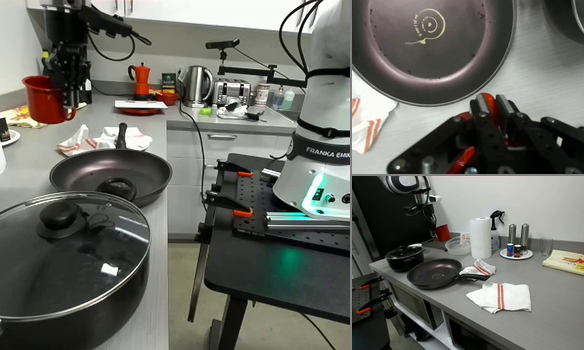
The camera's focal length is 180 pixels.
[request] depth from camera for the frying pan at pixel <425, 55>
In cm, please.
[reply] 36.6
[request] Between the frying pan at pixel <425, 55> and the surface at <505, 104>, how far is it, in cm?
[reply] 26.0
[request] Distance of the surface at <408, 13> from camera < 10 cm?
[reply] Nope
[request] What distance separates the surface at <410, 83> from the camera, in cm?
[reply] 37.3
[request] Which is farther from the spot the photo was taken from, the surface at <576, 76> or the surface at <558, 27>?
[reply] surface at <576, 76>
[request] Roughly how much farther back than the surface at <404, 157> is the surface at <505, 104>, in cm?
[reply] 6.6
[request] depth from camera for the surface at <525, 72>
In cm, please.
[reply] 40.7
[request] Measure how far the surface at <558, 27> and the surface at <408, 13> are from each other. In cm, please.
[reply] 28.7
